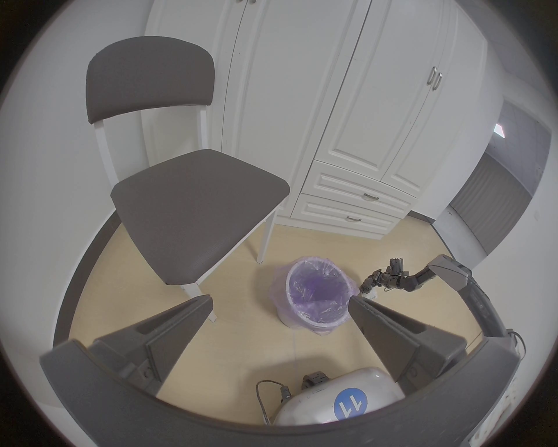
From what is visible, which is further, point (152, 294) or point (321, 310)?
point (152, 294)

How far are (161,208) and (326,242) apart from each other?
34.35 inches

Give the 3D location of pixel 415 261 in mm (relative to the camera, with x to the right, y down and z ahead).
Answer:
(1206, 328, 1021)

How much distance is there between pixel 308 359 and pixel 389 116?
1048mm

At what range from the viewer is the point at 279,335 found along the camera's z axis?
50.7 cm

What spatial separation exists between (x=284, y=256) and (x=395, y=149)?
78.4cm

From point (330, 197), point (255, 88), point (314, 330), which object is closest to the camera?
point (314, 330)

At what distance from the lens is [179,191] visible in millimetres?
299

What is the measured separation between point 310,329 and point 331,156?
2.185 feet

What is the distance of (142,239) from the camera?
7.87 inches

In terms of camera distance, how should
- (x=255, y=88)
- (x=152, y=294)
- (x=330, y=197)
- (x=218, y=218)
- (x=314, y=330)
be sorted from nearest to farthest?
(x=218, y=218)
(x=314, y=330)
(x=255, y=88)
(x=152, y=294)
(x=330, y=197)

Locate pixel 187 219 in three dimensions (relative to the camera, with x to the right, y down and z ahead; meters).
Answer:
(-0.168, -0.008, 0.251)

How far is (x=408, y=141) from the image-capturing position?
52.8cm

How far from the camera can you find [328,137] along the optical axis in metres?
0.556

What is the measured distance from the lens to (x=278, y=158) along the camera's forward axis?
2.052ft

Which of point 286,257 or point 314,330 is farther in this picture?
point 286,257

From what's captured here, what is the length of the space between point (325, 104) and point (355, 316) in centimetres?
64.8

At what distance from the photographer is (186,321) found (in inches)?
2.49

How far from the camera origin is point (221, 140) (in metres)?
0.558

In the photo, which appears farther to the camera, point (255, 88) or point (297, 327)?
point (297, 327)

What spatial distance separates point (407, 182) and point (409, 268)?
718 millimetres

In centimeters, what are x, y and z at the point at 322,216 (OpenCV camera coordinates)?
(26.5, -4.5, 88.4)

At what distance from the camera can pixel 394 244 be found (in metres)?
1.105
